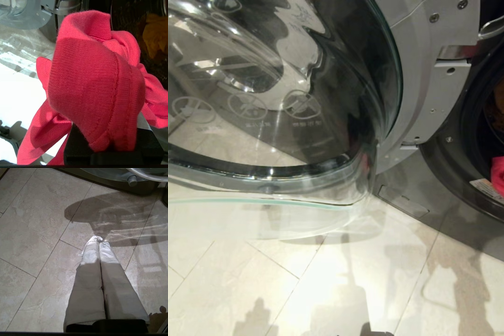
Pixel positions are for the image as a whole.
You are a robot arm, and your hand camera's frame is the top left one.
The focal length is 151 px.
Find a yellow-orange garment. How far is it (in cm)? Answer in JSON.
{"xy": [160, 32], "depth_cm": 70.8}
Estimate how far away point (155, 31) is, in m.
0.710
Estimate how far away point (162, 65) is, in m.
0.717
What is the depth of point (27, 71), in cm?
87.9
